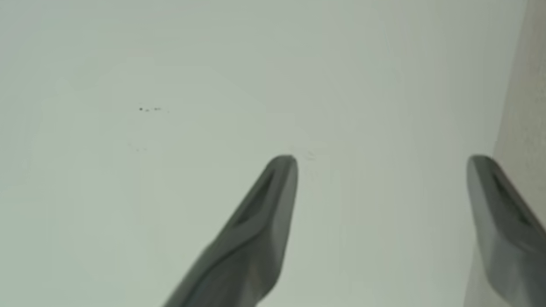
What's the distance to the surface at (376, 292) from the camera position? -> About 955 mm from the camera.
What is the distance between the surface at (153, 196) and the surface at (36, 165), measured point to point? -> Straight line: 207 mm.
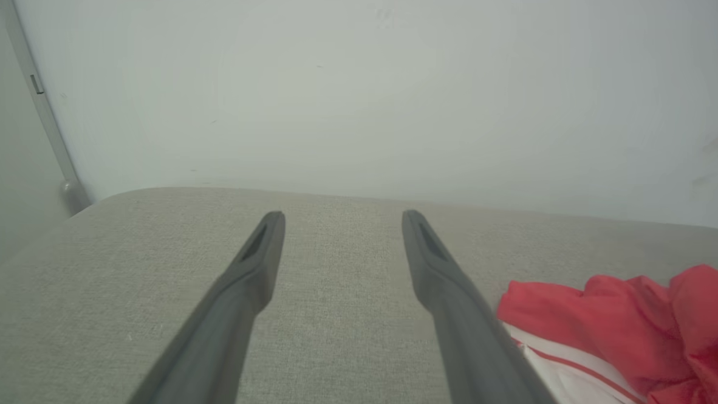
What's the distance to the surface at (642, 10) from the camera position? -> About 482 mm from the camera.
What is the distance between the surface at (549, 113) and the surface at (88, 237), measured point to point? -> Straight line: 744 mm.
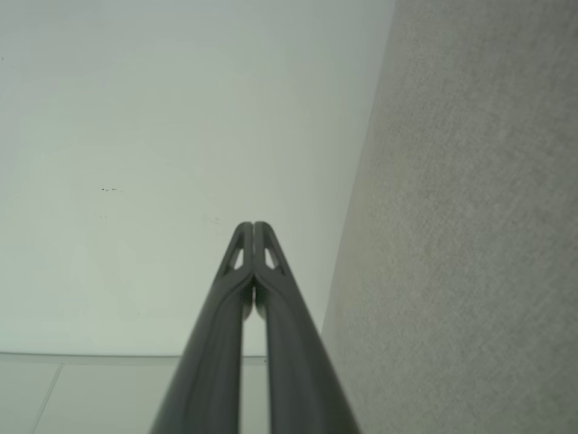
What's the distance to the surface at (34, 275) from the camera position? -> About 774 mm from the camera.
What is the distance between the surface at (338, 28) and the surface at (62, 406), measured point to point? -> Straight line: 1206 mm.
